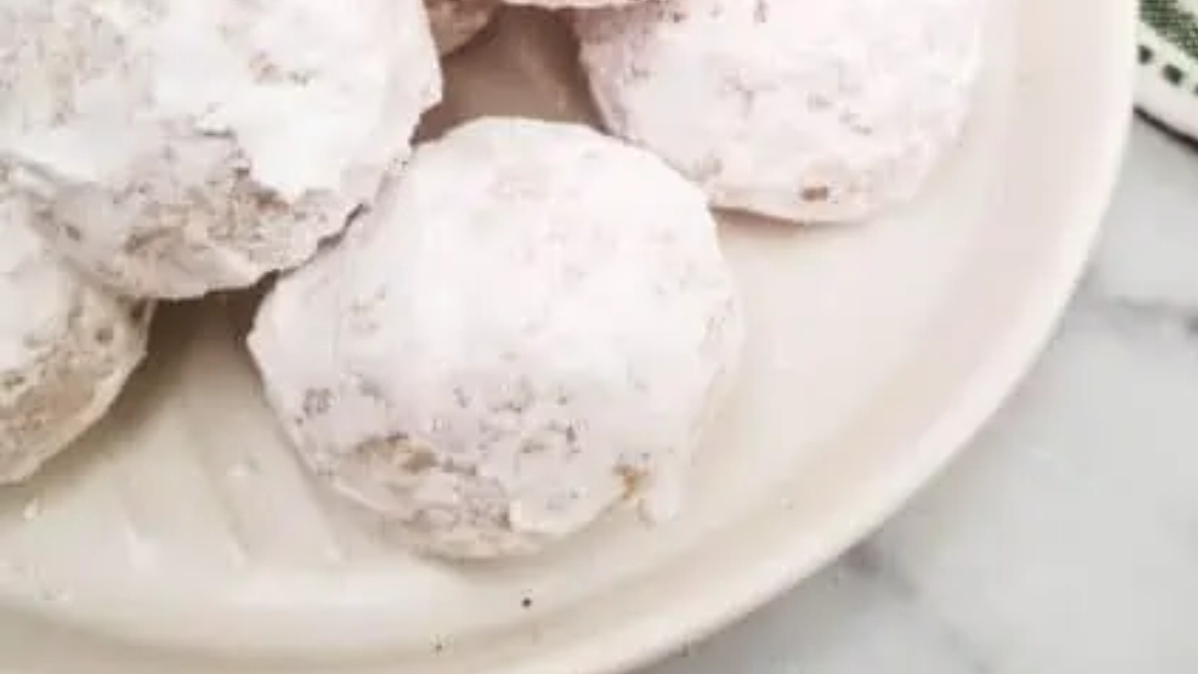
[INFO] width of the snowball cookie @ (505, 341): 3.9cm
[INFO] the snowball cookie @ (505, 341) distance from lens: 25.7cm
